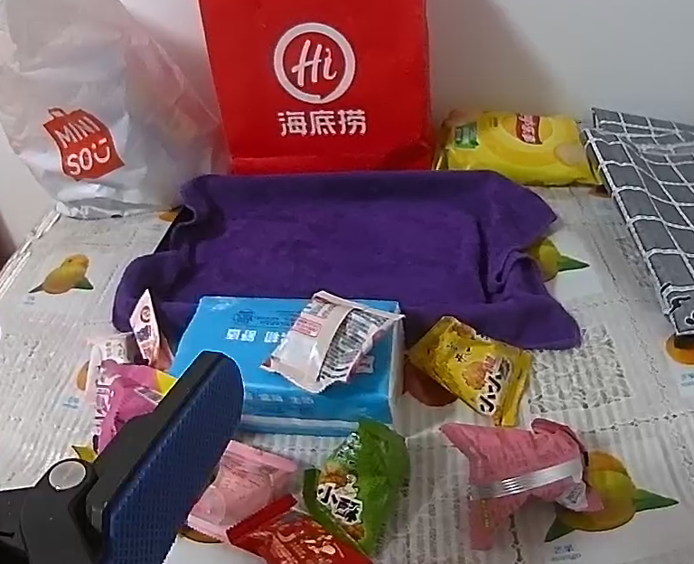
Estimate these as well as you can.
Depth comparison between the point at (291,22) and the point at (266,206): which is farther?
The point at (266,206)
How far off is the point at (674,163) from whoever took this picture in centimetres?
54.1 centimeters
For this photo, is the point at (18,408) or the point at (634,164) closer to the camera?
The point at (18,408)
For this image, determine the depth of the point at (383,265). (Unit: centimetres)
50.7 centimeters
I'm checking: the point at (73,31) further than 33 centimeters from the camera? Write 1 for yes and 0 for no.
1
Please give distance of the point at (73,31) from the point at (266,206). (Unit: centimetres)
28.0 centimeters
